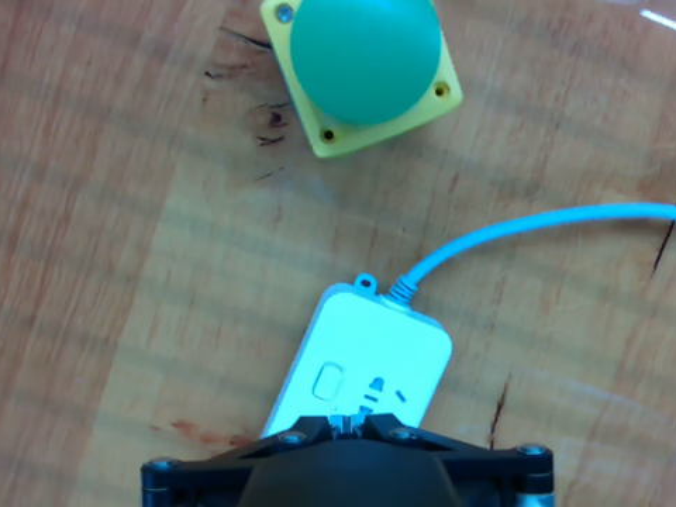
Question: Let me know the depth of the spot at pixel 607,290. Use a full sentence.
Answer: The depth of the spot at pixel 607,290 is 36.5 cm.

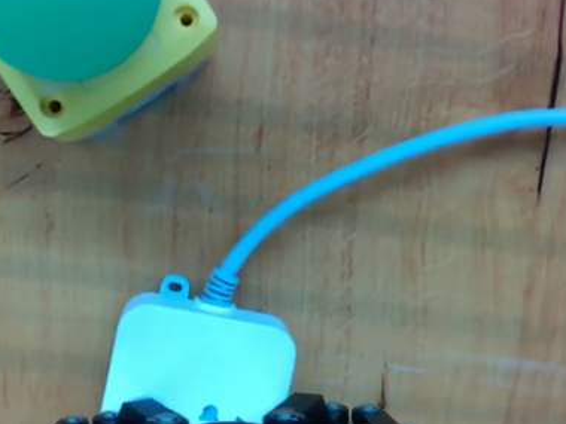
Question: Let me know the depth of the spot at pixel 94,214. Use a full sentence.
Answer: The depth of the spot at pixel 94,214 is 28.6 cm.

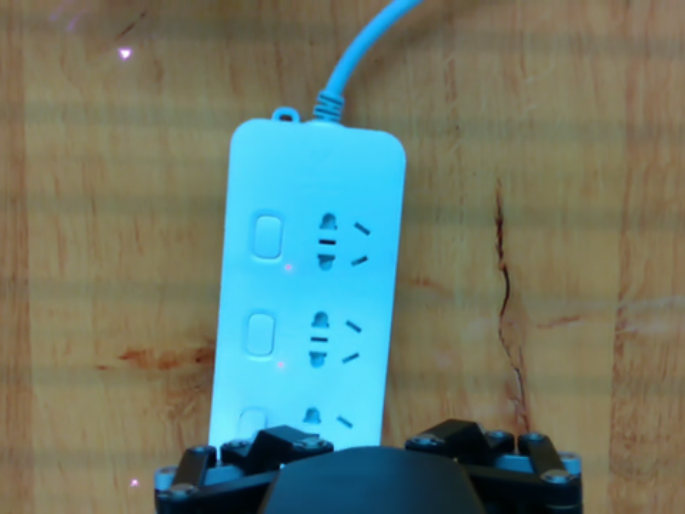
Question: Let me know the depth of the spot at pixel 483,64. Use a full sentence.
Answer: The depth of the spot at pixel 483,64 is 29.5 cm.

